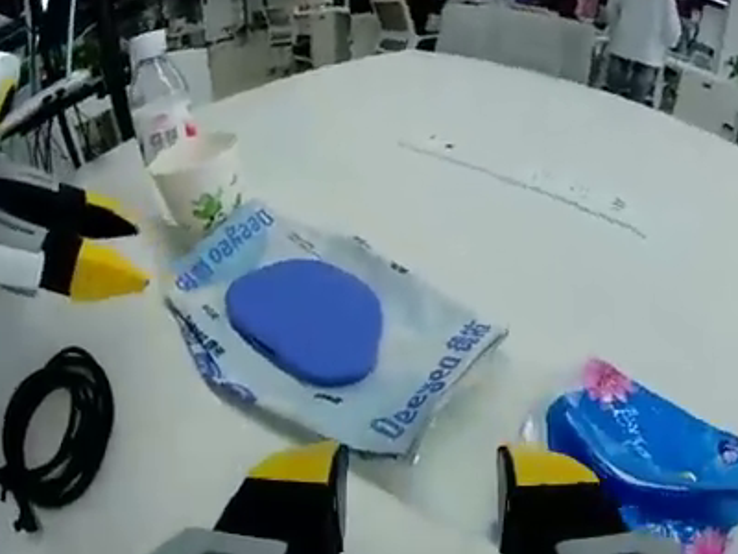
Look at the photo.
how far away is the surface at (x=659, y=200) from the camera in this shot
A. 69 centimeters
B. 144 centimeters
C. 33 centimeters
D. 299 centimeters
C
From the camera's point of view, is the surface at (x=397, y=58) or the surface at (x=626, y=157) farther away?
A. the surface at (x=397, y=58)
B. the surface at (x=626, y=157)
A
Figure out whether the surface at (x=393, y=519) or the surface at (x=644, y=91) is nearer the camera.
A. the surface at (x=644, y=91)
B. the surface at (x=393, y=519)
B
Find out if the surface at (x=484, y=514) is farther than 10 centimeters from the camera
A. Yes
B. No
A
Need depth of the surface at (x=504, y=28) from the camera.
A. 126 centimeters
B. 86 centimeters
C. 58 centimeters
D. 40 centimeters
B
